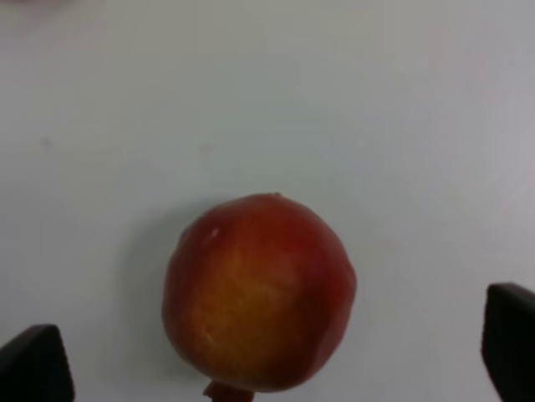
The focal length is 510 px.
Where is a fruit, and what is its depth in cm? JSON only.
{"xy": [259, 293], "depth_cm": 17.3}
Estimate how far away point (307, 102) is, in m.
0.241
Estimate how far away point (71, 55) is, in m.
0.252
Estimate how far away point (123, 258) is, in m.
0.246
